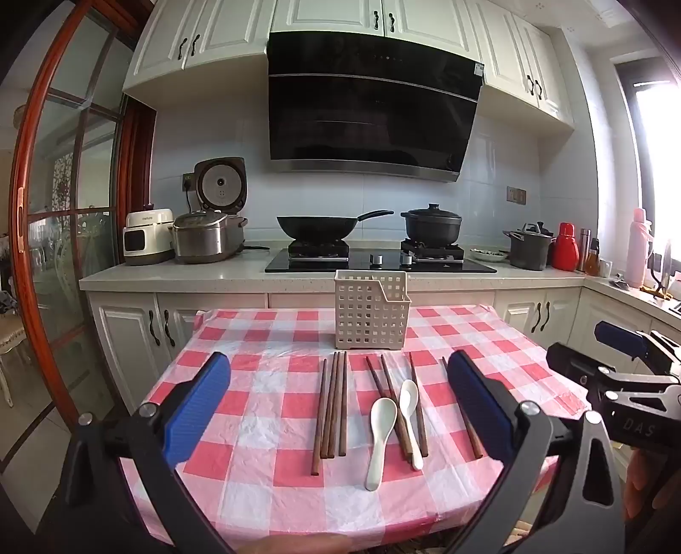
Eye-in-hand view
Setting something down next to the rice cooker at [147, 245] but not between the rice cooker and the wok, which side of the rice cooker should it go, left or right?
Left.

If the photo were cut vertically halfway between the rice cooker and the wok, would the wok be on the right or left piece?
Right.

